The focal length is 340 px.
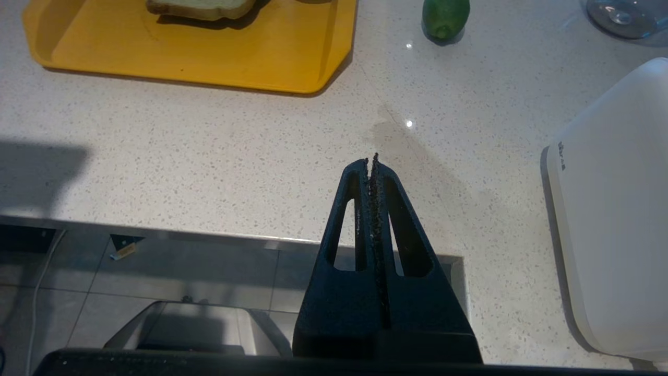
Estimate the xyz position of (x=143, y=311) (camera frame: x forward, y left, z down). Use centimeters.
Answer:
(105.2, 60.7, 39.0)

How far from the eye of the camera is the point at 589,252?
30.1 centimetres

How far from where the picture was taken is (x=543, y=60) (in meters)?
0.465

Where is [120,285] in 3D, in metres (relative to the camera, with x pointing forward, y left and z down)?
(1.097, 0.708, 0.321)

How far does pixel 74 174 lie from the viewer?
367 mm

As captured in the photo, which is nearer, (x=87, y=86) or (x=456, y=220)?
(x=456, y=220)

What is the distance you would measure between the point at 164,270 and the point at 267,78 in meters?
0.944

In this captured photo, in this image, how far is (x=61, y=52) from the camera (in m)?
0.441

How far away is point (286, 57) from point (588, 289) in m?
0.427

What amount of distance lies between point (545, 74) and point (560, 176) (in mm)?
189

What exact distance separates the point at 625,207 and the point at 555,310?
0.397ft

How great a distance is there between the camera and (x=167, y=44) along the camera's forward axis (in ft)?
1.494

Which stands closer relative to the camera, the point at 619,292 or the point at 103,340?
the point at 619,292

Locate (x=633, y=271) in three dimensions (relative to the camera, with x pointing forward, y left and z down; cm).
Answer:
(26.0, -23.4, 6.5)

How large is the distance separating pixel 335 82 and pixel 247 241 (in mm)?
230

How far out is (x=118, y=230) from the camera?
34.4 cm

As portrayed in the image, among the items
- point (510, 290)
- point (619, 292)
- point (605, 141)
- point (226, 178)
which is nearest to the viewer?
point (619, 292)

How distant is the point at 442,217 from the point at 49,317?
4.190ft

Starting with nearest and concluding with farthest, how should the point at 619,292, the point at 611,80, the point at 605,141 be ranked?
1. the point at 619,292
2. the point at 605,141
3. the point at 611,80

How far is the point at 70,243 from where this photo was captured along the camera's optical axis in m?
1.145

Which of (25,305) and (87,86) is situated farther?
(25,305)

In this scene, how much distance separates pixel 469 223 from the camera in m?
0.362

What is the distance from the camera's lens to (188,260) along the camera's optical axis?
114.2 centimetres
